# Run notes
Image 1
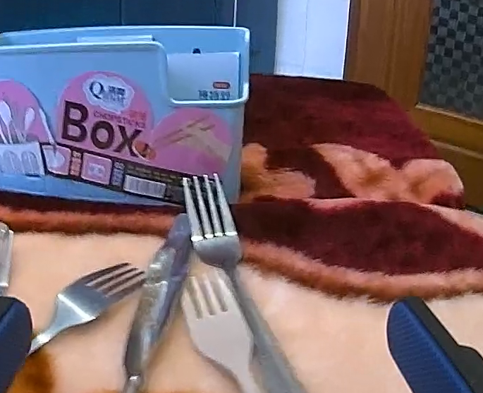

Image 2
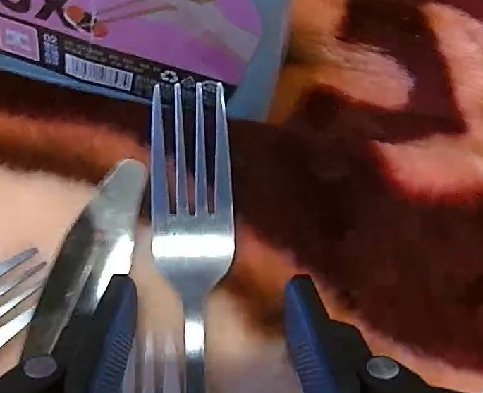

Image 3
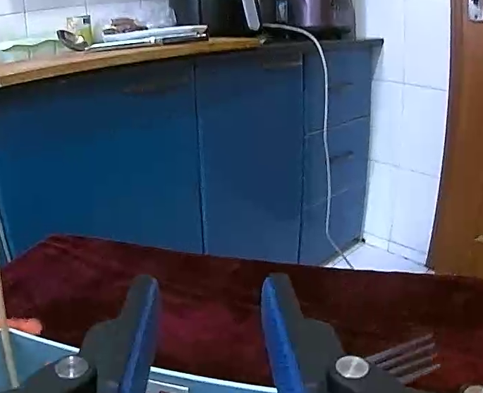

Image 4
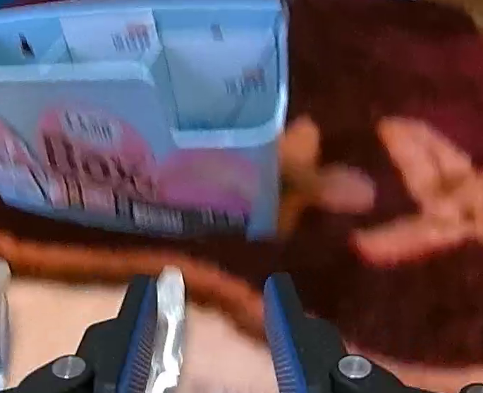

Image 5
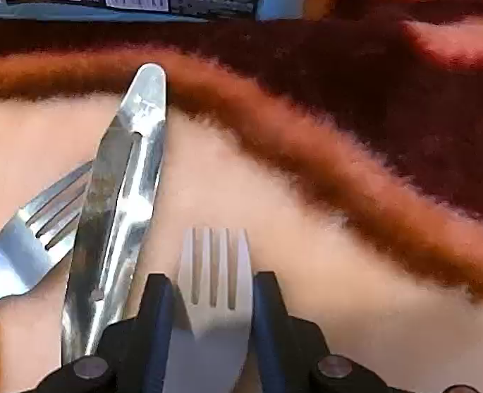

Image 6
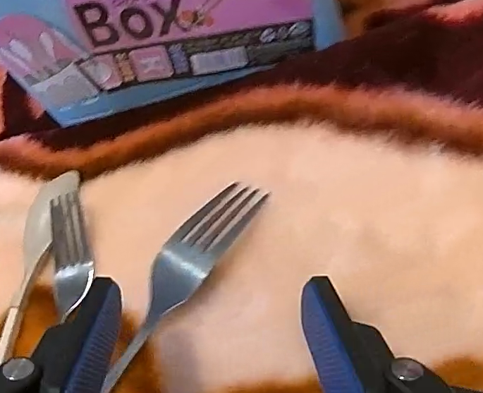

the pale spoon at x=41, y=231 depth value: 19.6cm
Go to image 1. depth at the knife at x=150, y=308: 19.5cm
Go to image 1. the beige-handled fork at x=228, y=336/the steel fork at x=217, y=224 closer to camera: the beige-handled fork
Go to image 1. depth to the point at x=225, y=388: 16.3cm
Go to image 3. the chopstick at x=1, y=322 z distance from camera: 21.6cm
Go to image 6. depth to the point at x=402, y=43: 17.1cm
